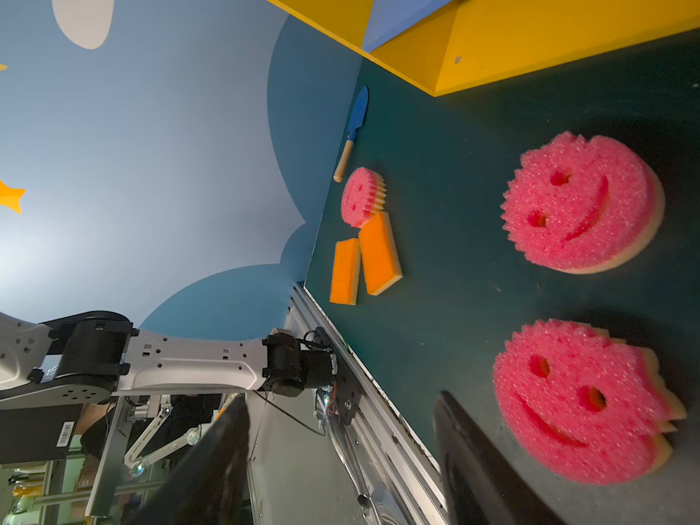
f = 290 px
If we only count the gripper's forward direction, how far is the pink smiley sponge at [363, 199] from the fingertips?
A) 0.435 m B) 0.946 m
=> A) 0.435 m
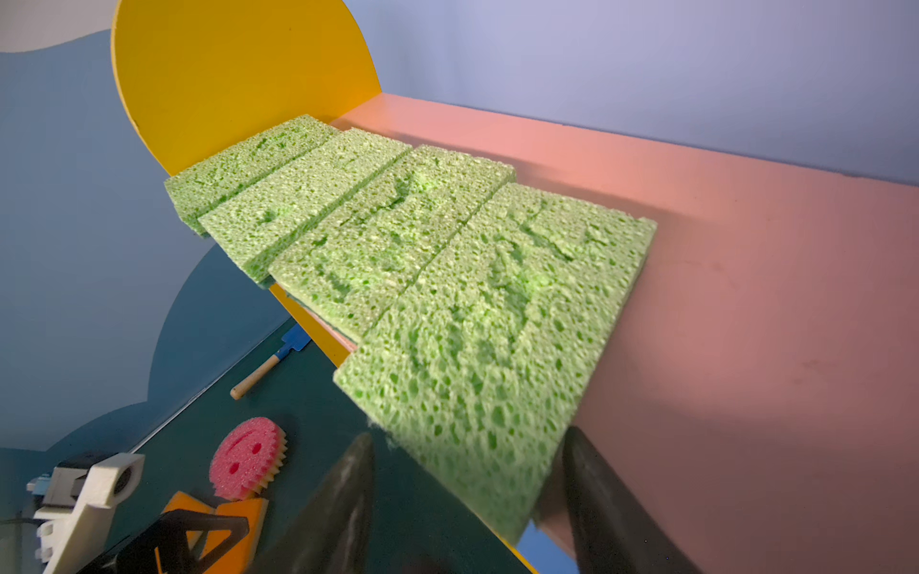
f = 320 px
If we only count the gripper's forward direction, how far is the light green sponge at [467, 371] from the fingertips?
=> 0.014 m
